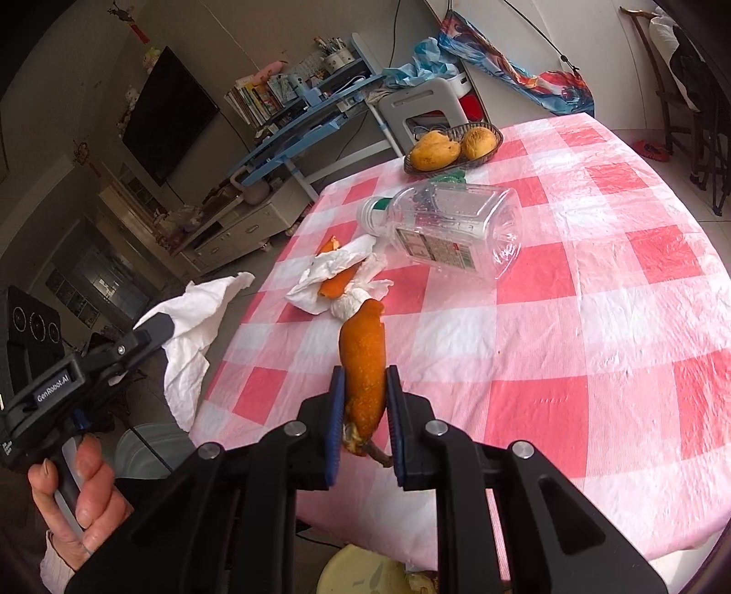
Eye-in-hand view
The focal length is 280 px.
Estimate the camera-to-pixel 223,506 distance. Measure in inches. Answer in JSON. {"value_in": 2.1}
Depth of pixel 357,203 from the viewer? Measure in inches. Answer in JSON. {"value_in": 15.1}
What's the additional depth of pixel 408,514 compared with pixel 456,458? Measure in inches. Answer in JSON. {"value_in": 2.0}
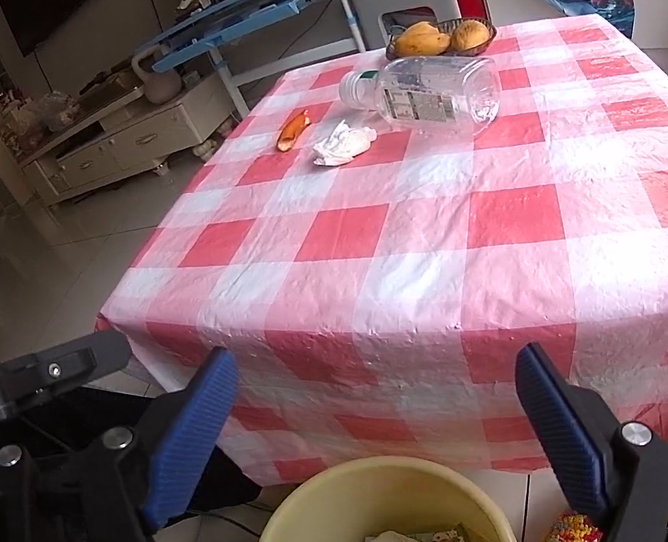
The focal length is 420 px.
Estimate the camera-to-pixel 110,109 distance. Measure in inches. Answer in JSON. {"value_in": 63.4}
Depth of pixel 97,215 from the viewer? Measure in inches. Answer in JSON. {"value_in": 73.4}
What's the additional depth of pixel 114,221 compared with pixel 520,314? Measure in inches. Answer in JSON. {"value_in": 59.3}
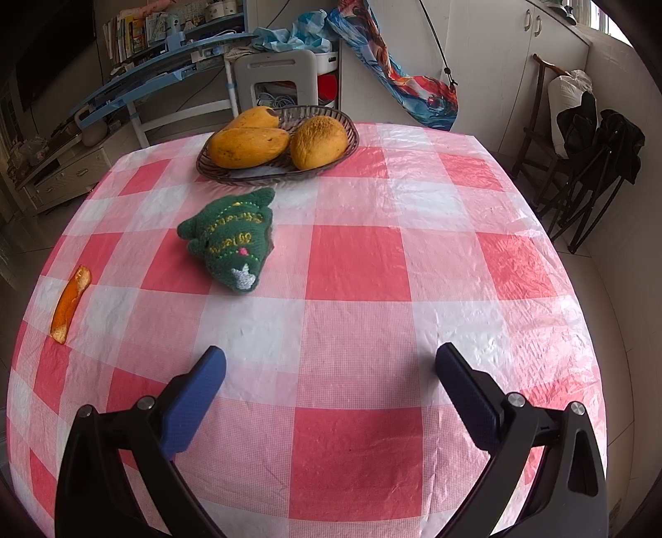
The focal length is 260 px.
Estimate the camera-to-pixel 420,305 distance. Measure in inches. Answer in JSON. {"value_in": 4.9}
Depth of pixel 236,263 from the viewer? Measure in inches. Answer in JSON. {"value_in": 4.7}
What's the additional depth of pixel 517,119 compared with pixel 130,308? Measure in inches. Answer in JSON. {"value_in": 24.8}
